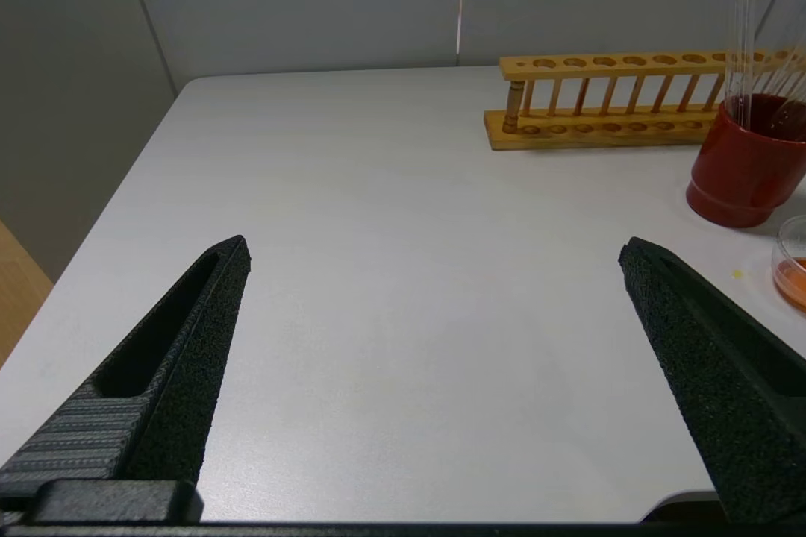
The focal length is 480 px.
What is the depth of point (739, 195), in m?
0.403
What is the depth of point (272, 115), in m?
0.584
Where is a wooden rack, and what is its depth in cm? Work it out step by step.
Location: (660, 124)
Edges: (604, 54), (606, 145)
Size in the image = sqrt((606 - 604)^2 + (145 - 54)^2) = 91 px
True size: about 9.2 cm
Depth = focal length * true size / size in the image = 480 * 9.2 / 91 = 48.5 cm
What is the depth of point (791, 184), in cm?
39.0
